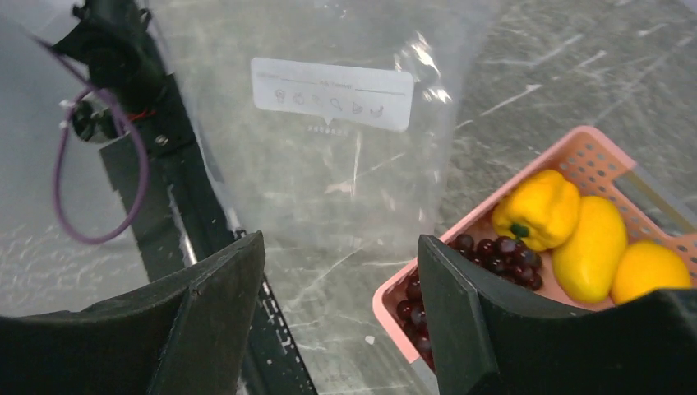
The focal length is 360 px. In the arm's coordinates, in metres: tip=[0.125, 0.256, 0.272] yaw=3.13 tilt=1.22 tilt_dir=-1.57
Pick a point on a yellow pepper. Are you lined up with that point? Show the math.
Yellow pepper: at (536, 213)
Spot straight below the gripper: (358, 293)
Gap right in the picture ≈ 0.177 m
Gap up in the picture ≈ 0.070 m
Picture right, in the arm's axes = (cos(yaw), sin(yaw)) = (cos(3.13), sin(3.13)) = (-1.000, 0.012)
Picture up, in the arm's axes = (-sin(yaw), cos(yaw)) = (-0.012, -1.000)
Move = gap right · picture right + gap up · picture up = 0.177 · (-1.000, 0.012) + 0.070 · (-0.012, -1.000) = (-0.178, -0.068) m
New position = tip + move = (0.125, 0.256) + (-0.178, -0.068) = (-0.053, 0.188) m
Distance to move = √((-0.178)² + (-0.068)²) = 0.191 m
Lined up (within 0.02 m)? 0.191 ≥ 0.02, so no
